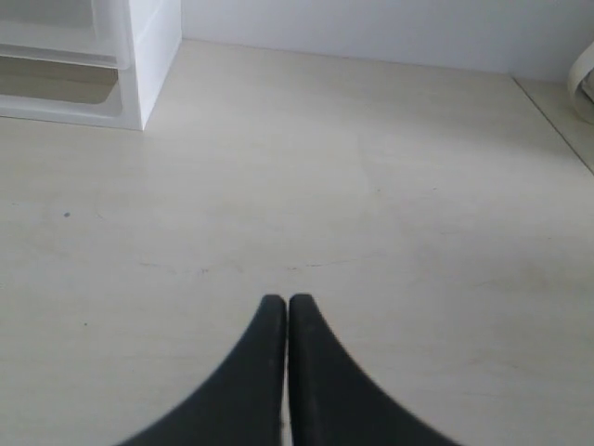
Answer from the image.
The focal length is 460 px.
**Give me the range from the camera to pixel (174, 240).
A: 83 cm
B: 33 cm
C: 52 cm**
B: 33 cm

**Does the camera see pixel (146, 279) at a greater distance than pixel (431, 228)?
A: No
B: Yes**
A: No

**Which one is more in the foreground, pixel (105, 121) or pixel (175, 417)?
A: pixel (175, 417)
B: pixel (105, 121)**
A: pixel (175, 417)

**Taking depth into account, what's the distance between pixel (249, 109) and pixel (174, 240)?
A: 43 cm
B: 21 cm
C: 30 cm
D: 15 cm**
B: 21 cm

**whether pixel (300, 261) is farther from the viewer than pixel (249, 109)
A: Yes
B: No**
B: No

**Can you estimate how far pixel (105, 121) is from pixel (146, 279)?
A: 2 cm
B: 5 cm
C: 20 cm
D: 10 cm**
C: 20 cm

